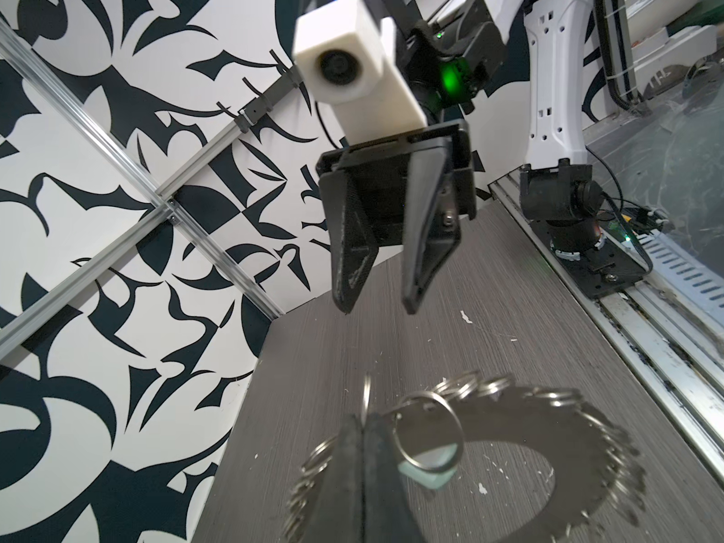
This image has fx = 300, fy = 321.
Operator: what is distance of pixel 507,182 to the camera
Give it in millimeters. Roughly is fine.
Robot: 716
Operator: what is distance of pixel 662,497 to the camera
Give it in millimeters. Roughly is fine.
Robot: 269
Operator: what is distance of pixel 380,73 to the camera
Give it in millimeters. Roughly is fine.
Robot: 142
Operator: what is distance of pixel 677,258 to the camera
Give it in millimeters. Roughly is fine.
Robot: 386
Operator: what is distance of pixel 667,136 to the camera
Give it in millimeters. Roughly is fine.
Robot: 523
Operator: what is distance of pixel 443,26 to the camera
Give it in millimeters. Roughly is fine.
Robot: 268
Operator: Please compute the straight-line distance between pixel 667,136 and pixel 662,497. Give it in millimeters. Roughly is fine.
Robot: 549
